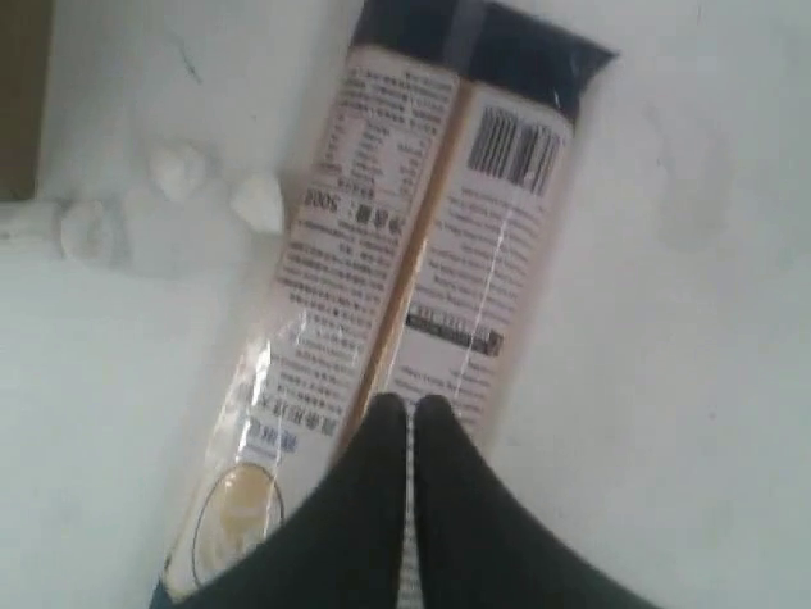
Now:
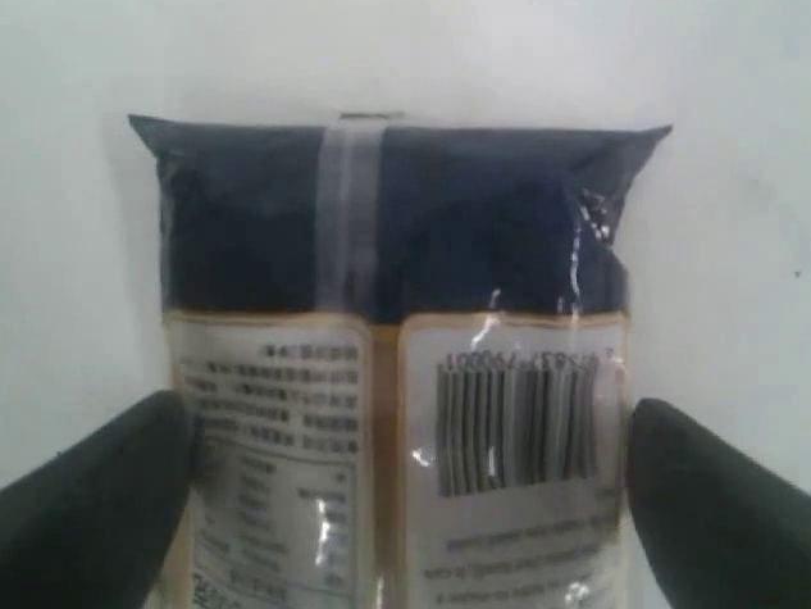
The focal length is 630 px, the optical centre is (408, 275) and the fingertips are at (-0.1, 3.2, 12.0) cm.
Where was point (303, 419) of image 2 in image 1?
[412, 112]
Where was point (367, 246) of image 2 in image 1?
[472, 41]
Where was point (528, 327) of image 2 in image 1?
[534, 108]
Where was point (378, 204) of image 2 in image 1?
[483, 25]
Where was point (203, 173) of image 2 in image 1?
out of view
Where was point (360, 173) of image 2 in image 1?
[477, 10]
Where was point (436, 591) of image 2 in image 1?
[450, 210]
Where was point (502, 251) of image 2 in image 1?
[533, 68]
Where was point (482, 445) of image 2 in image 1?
[496, 153]
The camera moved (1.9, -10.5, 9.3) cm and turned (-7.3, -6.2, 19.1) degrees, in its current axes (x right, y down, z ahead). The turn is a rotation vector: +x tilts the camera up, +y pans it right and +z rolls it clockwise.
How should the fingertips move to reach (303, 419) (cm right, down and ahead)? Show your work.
Match in image 1: (412, 112)
Lens distortion: small
With the camera's turn undone = (412, 112) rotated by (7.3, 6.2, -19.1) degrees = (411, 21)
Disparity in y = 21 - 419 = -398 px
Pixels from centre = 21 - 275 = -254 px
Depth = (focal length * move down - pixels from centre * move ahead) / disparity = (630 * (-10.5) - (-254) * 9.3) / (-398) = (-6615 - (-2362.2)) / (-398) = -4252.8 / (-398) = 10.7 cm
Right of the camera = (x - centre x) * depth / focal length = (303 - 408) * 10.7 / 630 = -1.8 cm
Down from the camera = (y - centre y) * depth / focal length = (419 - 275) * 10.7 / 630 = 2.4 cm
Offset = (right, down, depth) - fingertips = (-1.8, 2.4, 10.7) - (-0.1, 3.2, 12.0) = (-1.7, -0.8, -1.3) cm
Is that point where the fingertips would close? maybe
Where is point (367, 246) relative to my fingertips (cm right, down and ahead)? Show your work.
Match in image 1: (472, 41)
Lens distortion: small
With the camera's turn undone = (472, 41) rotated by (7.3, 6.2, -19.1) degrees = (446, -78)
Disparity in y = -78 - 246 = -324 px
Pixels from centre = -78 - 275 = -353 px
Depth = (focal length * move down - pixels from centre * move ahead) / disparity = (630 * (-10.5) - (-353) * 9.3) / (-324) = (-6615 - (-3282.9)) / (-324) = -3332.1 / (-324) = 10.3 cm
Right of the camera = (x - centre x) * depth / focal length = (367 - 408) * 10.3 / 630 = -0.7 cm
Down from the camera = (y - centre y) * depth / focal length = (246 - 275) * 10.3 / 630 = -0.5 cm
Offset = (right, down, depth) - fingertips = (-0.7, -0.5, 10.3) - (-0.1, 3.2, 12.0) = (-0.6, -3.7, -1.7) cm
Is that point where the fingertips would close? no
